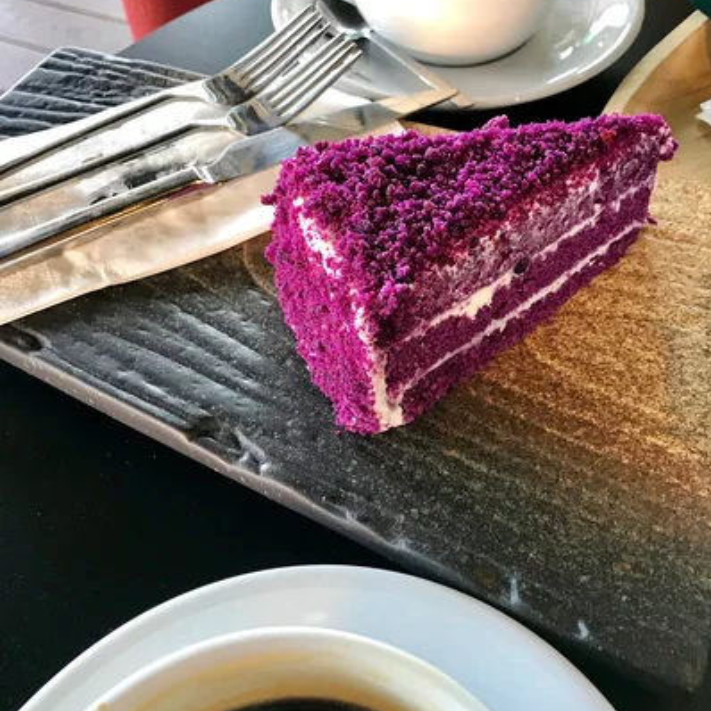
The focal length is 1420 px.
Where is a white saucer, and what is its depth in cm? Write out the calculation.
Location: (526, 70)
Endpoints: (272, 16), (636, 31)
Span in pixels = √((636 - 272)² + (31 - 16)²) = 364 px
True span ≈ 14.3 cm
Depth = focal length · true span / span in pixels = 1420 · 14.3 / 364 = 55.8 cm
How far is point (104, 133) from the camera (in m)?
0.519
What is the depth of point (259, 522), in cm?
42.3
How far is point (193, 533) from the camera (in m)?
0.418
